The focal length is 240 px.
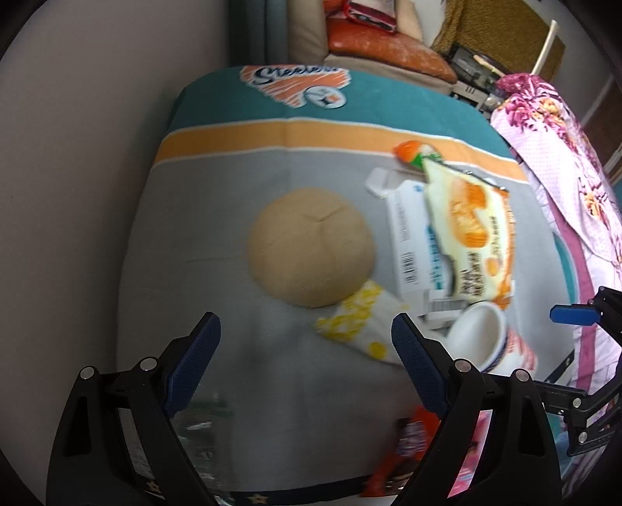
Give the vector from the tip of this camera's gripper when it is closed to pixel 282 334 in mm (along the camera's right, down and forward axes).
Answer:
(-15, 24, 34)

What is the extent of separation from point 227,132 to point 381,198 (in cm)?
18.4

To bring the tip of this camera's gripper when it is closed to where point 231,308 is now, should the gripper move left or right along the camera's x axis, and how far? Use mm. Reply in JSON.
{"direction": "left", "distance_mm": 54}

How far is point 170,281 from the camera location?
17.2 centimetres

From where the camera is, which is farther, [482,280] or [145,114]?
[145,114]

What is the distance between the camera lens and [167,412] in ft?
0.166

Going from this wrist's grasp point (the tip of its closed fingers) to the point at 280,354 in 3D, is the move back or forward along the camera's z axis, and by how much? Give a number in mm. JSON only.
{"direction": "forward", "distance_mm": 28}

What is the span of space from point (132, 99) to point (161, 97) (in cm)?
9.1

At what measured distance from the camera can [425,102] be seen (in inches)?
12.41

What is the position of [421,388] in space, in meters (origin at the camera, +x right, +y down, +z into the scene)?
(0.045, 0.052, 0.073)

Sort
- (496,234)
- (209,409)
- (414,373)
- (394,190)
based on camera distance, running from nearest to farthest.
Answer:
(414,373) < (209,409) < (496,234) < (394,190)

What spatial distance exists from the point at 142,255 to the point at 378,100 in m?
0.365

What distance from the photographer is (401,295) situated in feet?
0.599

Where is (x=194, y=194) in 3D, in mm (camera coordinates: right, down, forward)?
(-103, -55, 204)

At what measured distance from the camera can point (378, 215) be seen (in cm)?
21.1

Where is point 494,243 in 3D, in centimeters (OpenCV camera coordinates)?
(16.2, -0.8, 15.6)

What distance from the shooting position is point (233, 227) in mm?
194

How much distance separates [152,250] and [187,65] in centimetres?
45.5

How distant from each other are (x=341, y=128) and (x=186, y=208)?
19.5cm

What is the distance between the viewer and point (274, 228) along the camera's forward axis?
16.6 cm

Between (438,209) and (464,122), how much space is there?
31.0 cm

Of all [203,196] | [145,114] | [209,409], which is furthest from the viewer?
[145,114]

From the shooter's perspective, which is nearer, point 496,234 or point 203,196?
point 496,234

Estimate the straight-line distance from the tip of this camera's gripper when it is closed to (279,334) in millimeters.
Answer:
45

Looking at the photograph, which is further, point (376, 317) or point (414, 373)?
point (376, 317)

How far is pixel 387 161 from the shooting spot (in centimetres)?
24.1

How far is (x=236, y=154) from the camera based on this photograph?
0.226m
